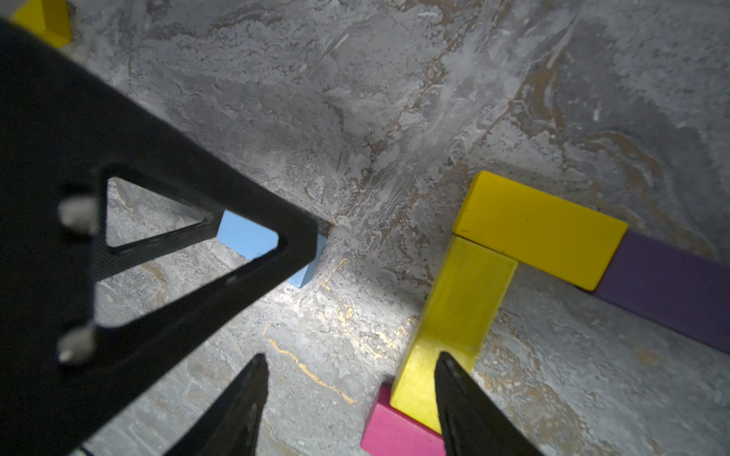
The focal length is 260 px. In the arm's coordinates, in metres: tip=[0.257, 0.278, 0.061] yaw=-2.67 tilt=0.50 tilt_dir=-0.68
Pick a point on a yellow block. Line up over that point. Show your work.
Yellow block: at (475, 274)
Where the gripper would land: (375, 315)
Error right in the picture: about 0.050 m
Error up in the picture: about 0.027 m
Picture right, in the arm's axes = (cos(yaw), sin(yaw)) = (cos(-2.67), sin(-2.67)) = (-0.891, -0.454)
Picture up, in the arm's axes = (-sin(yaw), cos(yaw)) = (0.454, -0.891)
Move = error right * picture right + error up * picture up = 0.050 * (-0.891, -0.454) + 0.027 * (0.454, -0.891) = (-0.032, -0.047) m
Target = tip + move = (0.257, 0.278) + (-0.032, -0.047) = (0.225, 0.231) m
Distance to move = sqrt((-0.032)^2 + (-0.047)^2) = 0.057 m
Lined up already (within 0.02 m)? 0.057 >= 0.02, so no
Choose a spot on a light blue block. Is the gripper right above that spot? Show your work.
Light blue block: at (249, 238)
Where the gripper would land: (375, 315)
Error right in the picture: about -0.070 m
Error up in the picture: about 0.041 m
Picture right, in the arm's axes = (cos(yaw), sin(yaw)) = (cos(-2.67), sin(-2.67)) = (-0.891, -0.454)
Picture up, in the arm's axes = (-sin(yaw), cos(yaw)) = (0.454, -0.891)
Move = error right * picture right + error up * picture up = -0.070 * (-0.891, -0.454) + 0.041 * (0.454, -0.891) = (0.081, -0.005) m
Target = tip + move = (0.257, 0.278) + (0.081, -0.005) = (0.338, 0.273) m
Distance to move = sqrt(0.081^2 + (-0.005)^2) = 0.081 m
Lined up (within 0.02 m)? 0.081 >= 0.02, so no
